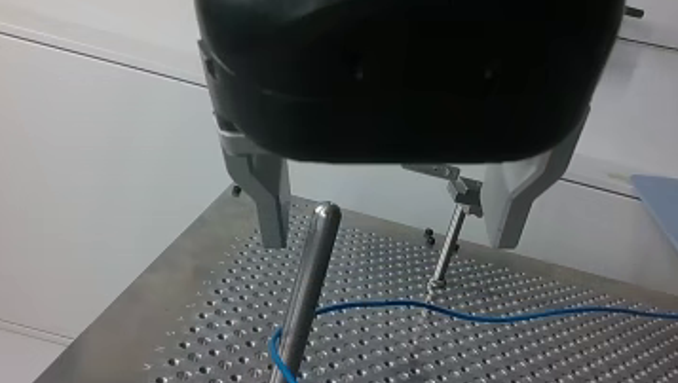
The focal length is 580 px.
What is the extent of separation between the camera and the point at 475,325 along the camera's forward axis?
0.512 m

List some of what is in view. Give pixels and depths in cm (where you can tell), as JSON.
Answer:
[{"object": "blue cable", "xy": [508, 319]}, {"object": "bench", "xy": [553, 378], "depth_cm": 45.8}]

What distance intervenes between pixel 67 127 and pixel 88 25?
0.800 ft

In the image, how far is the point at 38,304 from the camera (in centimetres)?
134.2

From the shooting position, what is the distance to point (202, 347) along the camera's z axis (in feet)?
1.260

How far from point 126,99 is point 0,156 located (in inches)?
12.45

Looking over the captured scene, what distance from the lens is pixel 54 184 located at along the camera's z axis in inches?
49.02

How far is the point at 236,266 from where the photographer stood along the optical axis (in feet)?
1.666

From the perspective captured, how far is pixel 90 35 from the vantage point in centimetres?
123.2

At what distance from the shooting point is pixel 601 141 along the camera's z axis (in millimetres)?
1350

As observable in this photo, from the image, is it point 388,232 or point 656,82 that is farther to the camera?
point 656,82

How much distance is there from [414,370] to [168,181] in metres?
0.911

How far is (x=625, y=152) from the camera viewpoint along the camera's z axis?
4.428 ft

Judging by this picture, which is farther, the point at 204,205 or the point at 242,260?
the point at 204,205

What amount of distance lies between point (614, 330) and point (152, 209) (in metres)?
0.953

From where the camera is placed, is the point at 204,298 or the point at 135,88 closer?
the point at 204,298

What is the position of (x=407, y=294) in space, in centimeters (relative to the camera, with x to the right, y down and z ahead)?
(6.4, 9.7, 53.8)

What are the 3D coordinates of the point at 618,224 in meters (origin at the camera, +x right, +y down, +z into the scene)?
(0.570, 0.068, 1.173)
